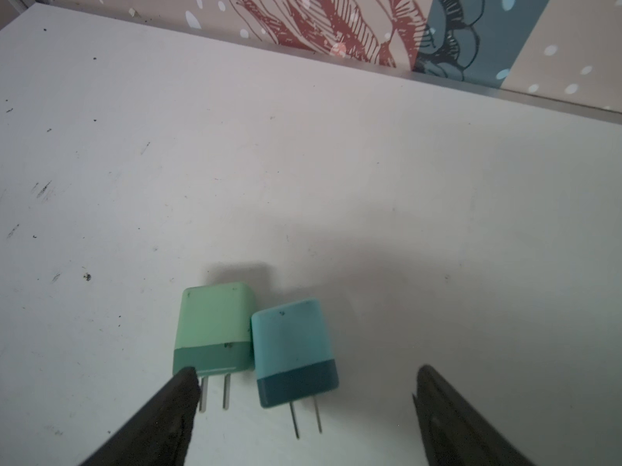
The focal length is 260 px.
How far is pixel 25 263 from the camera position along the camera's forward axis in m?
0.194

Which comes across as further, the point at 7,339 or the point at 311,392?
the point at 7,339

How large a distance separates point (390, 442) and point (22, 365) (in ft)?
0.757

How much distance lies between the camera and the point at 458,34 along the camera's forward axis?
24.7 cm

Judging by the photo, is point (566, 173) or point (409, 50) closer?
point (566, 173)

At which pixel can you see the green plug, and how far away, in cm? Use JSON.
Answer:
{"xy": [214, 323], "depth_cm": 14.5}

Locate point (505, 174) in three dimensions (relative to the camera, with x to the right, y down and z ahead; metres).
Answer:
(0.150, -0.042, 0.204)

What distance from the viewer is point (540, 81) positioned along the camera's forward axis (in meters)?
0.252

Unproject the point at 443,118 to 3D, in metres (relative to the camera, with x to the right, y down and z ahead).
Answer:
(0.116, -0.094, 0.229)

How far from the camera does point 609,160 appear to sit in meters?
0.204

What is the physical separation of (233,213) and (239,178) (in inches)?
1.23

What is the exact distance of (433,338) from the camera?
0.528 ft

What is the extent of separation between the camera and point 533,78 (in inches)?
9.91

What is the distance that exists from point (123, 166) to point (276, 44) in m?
0.222

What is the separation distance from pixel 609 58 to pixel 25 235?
49.9 cm

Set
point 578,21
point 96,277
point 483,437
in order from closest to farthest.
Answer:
point 483,437
point 96,277
point 578,21

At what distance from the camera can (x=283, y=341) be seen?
13.9cm

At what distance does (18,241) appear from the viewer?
202 mm

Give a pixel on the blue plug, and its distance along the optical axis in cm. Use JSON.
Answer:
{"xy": [290, 343], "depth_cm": 13.9}
